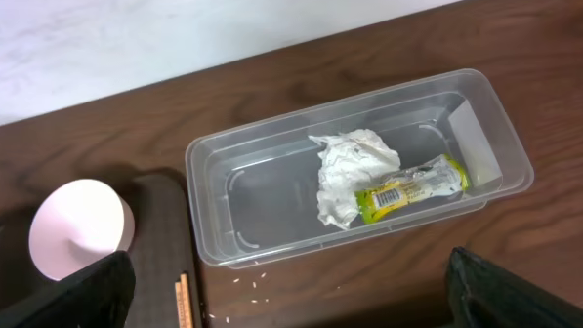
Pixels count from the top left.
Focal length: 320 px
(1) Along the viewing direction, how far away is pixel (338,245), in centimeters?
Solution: 38.5 centimeters
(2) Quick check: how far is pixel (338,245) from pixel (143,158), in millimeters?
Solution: 292 millimeters
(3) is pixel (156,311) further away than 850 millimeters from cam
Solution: no
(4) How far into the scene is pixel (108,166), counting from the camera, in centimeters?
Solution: 44.3 centimeters
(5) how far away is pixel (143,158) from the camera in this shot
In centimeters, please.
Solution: 44.2 centimeters
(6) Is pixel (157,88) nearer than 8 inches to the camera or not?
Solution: no
